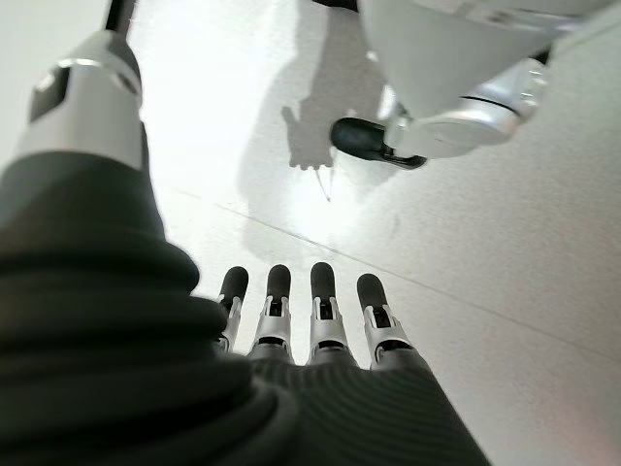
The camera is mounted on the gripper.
**Question:** How much is the distance from the point at (577, 344) to the point at (495, 179) in cm? Round it.
**Answer:** ~45 cm

**Question:** Compute the depth of the point at (506, 266) in camera coordinates. Answer in cm. Round it.
**Answer:** ~62 cm

**Question:** At what distance from the camera does the point at (495, 179) appear in cm? Round it.
**Answer:** ~59 cm

**Question:** Please report the distance between the lens and the point at (457, 280). Answer in cm. Round it.
**Answer:** ~63 cm

**Question:** Work out how far the point at (248, 258) is from the camera's viewpoint. Answer in cm. Round it.
**Answer:** ~65 cm

**Question:** What's the camera's distance to the point at (590, 264) in cm? Round it.
**Answer:** ~61 cm

**Question:** Estimate the camera's range to the point at (577, 344). Answer in cm. Round it.
**Answer:** ~65 cm

**Question:** How much distance separates the camera from the point at (557, 76) in cm? Round it.
**Answer:** ~54 cm

